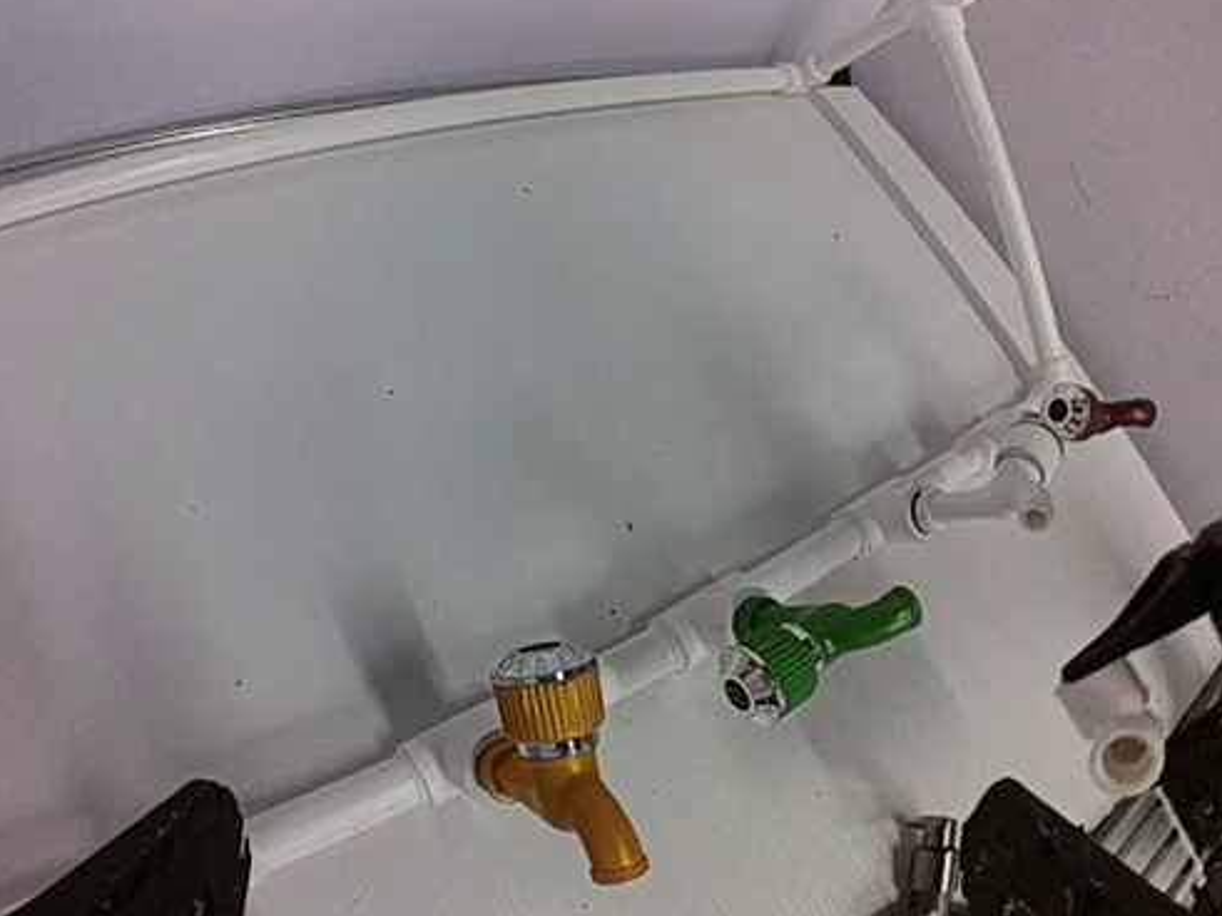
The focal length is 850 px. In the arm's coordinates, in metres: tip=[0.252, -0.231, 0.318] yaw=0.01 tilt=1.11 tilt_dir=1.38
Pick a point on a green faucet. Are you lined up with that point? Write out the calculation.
Green faucet: at (777, 658)
Going straight down, the gripper lands at: (368, 899)
Error right in the image ≈ 0.142 m
Error up in the image ≈ 0.098 m
Image right, in the arm's axes = (cos(yaw), sin(yaw)) = (cos(0.01), sin(0.01)) = (1.000, 0.010)
Image up, in the arm's axes = (-sin(yaw), cos(yaw)) = (-0.010, 1.000)
Move = error right * image right + error up * image up = 0.142 * (1.000, 0.010) + 0.098 * (-0.010, 1.000) = (0.141, 0.099) m
Target = tip + move = (0.252, -0.231) + (0.141, 0.099) = (0.393, -0.132) m
Length of the move = sqrt(0.141^2 + 0.099^2) = 0.172 m
Lined up (within 0.02 m)? 0.172 >= 0.02, so no
